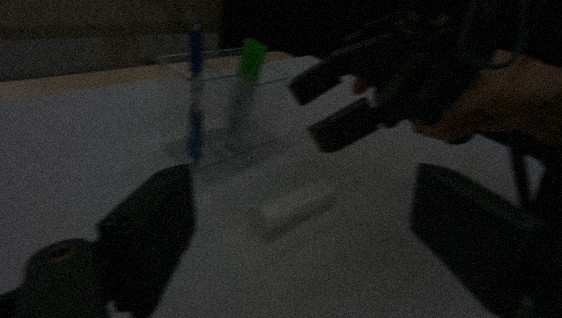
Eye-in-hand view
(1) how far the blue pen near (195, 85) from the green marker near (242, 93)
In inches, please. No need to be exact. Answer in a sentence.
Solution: A straight line from the blue pen near (195, 85) to the green marker near (242, 93) would be 2 in long.
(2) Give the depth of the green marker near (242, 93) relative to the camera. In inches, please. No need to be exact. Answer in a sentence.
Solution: Along the camera's viewing axis, the green marker near (242, 93) is 11 in out.
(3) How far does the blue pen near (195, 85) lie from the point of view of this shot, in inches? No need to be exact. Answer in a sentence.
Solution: The estimated depth of the blue pen near (195, 85) from the camera is 9 in.
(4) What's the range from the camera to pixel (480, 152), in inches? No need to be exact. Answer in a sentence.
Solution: From where the picture was taken, pixel (480, 152) is about 18 in away.
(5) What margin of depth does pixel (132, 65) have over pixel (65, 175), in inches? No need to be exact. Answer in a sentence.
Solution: The offset in depth of pixel (132, 65) relative to pixel (65, 175) is 55 in.
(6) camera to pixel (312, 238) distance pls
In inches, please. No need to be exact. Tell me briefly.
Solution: The camera's distance to pixel (312, 238) comes out to 10 in.
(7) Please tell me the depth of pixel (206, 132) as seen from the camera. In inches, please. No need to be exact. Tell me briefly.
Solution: Pixel (206, 132) appears at a camera distance of 11 in.
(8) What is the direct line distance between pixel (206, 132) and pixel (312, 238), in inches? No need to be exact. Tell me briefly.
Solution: The distance of pixel (206, 132) from pixel (312, 238) is about 6 in.
